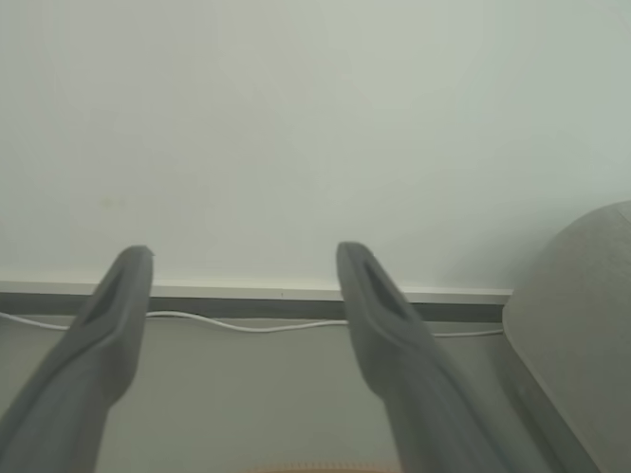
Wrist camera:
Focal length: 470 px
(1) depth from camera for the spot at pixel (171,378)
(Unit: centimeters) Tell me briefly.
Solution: The camera is separated from the spot at pixel (171,378) by 63.5 centimeters.
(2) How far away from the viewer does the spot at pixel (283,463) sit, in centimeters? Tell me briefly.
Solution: The depth of the spot at pixel (283,463) is 58.1 centimeters.
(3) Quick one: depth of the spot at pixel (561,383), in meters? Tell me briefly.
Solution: Relative to the camera, the spot at pixel (561,383) sits at a depth of 0.592 meters.
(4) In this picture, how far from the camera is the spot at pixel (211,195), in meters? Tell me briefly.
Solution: The distance from the camera to the spot at pixel (211,195) is 0.608 meters.
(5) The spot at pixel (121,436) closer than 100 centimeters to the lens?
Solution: yes
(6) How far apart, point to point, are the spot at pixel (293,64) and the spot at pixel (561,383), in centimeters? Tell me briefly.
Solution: The distance from the spot at pixel (293,64) to the spot at pixel (561,383) is 48.2 centimeters.
